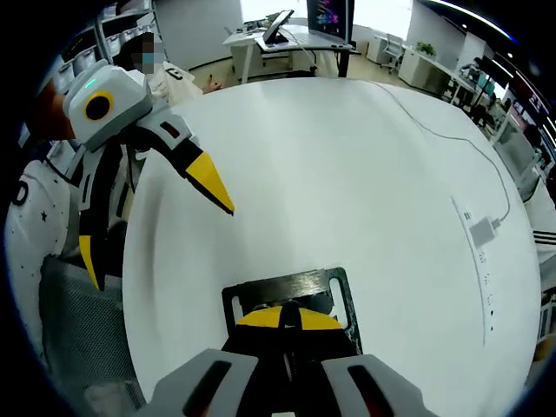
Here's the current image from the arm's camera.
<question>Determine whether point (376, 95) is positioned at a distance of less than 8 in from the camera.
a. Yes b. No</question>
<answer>b</answer>
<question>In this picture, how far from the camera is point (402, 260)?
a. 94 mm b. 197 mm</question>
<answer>b</answer>
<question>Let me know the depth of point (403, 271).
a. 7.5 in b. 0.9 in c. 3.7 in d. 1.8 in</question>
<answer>a</answer>
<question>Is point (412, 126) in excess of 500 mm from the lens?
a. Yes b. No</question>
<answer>b</answer>
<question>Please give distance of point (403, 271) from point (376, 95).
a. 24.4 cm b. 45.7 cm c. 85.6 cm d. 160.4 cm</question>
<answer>b</answer>
